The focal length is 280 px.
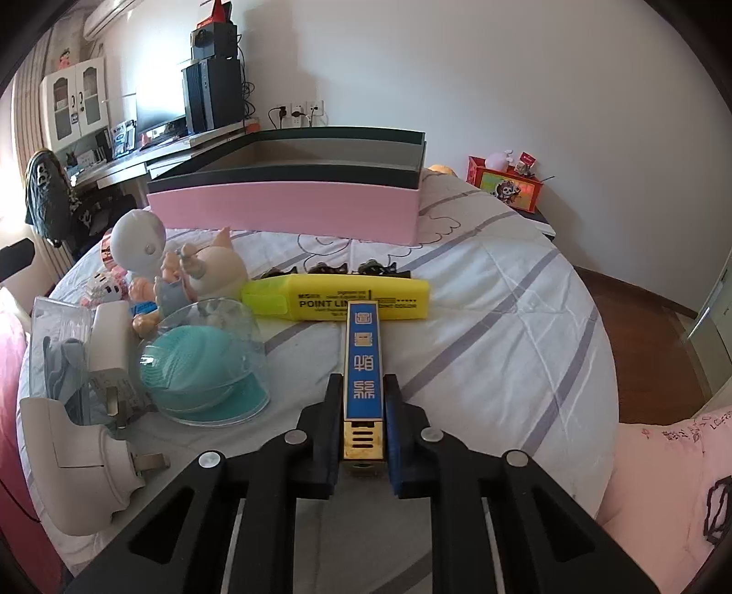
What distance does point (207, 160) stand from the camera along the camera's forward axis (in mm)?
294

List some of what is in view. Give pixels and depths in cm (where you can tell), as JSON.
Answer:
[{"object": "white round-headed toy", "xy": [139, 241], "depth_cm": 13.2}, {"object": "yellow highlighter", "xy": [336, 299], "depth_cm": 14.3}, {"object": "big pink box", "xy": [284, 208], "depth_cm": 20.7}, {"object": "white plug", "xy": [87, 457]}, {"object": "clear dome", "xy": [203, 365]}, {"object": "round table", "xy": [503, 320], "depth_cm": 15.0}]

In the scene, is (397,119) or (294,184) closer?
(294,184)

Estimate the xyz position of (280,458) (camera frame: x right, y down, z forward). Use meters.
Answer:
(-0.022, 0.039, 0.067)

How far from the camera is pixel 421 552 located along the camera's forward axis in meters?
0.070

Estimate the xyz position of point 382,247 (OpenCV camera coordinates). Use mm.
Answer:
(16, -49, 205)

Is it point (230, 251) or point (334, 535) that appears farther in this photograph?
point (230, 251)

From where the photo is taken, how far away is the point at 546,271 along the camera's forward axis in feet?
0.614

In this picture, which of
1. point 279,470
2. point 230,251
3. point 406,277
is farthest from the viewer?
point 406,277

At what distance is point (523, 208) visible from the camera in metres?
1.051

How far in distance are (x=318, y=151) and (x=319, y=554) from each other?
0.451 meters

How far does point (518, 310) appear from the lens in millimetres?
156

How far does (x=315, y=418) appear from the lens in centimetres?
8.8

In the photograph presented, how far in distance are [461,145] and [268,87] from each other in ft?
3.299

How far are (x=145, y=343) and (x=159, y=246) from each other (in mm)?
69

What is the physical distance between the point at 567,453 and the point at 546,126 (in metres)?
1.491

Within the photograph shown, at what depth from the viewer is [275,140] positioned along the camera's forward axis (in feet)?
1.220

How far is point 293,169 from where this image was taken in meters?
0.185
